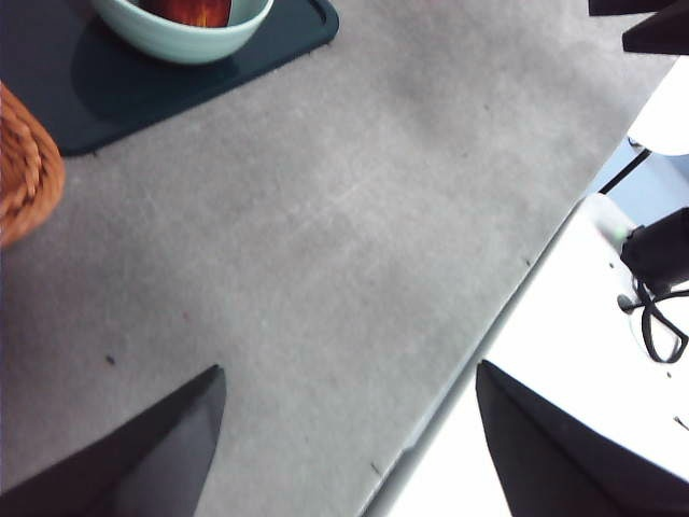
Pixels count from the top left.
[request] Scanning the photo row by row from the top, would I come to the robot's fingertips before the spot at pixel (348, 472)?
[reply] Yes.
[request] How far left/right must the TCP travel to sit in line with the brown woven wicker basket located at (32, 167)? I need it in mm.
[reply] Left 139 millimetres.
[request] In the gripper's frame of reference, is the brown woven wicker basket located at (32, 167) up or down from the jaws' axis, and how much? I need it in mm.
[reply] Up 34 millimetres.
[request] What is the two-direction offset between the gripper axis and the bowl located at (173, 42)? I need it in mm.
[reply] Left 108 millimetres; up 89 millimetres.
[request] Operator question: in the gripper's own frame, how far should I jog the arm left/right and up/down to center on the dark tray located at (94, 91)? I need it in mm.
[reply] Left 159 millimetres; up 62 millimetres.
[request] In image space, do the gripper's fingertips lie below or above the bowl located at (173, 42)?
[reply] Below.
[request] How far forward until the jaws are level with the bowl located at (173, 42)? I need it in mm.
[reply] About 215 millimetres.
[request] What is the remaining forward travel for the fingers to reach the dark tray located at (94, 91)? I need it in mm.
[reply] About 213 millimetres.
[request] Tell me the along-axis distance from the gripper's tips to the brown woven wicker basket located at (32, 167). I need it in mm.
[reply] About 107 millimetres.
